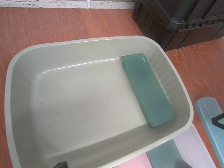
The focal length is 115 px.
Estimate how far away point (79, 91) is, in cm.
27.8
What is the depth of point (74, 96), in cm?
27.2
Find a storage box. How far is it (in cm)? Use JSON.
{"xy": [8, 94], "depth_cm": 19.4}
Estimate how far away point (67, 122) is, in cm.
24.9
